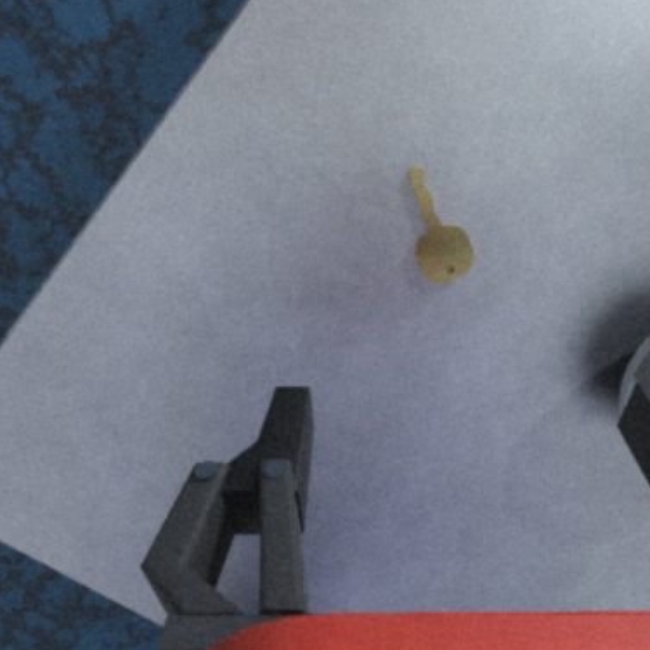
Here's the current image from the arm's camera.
1. I need to center on pixel x=626, y=319. Shift left or right?
right
2. L/R offset to pixel x=326, y=534 from the tips in millimeters? A rough figure will do. Count right as positive.
-50
3. What's the fingertip-to-target distance if the target is the key in millimeters? A rough figure will do.
115
4. How far forward, along the gripper's axis, is pixel x=326, y=534 from the tips of the jaws in millimeters? A rough figure will do.
67
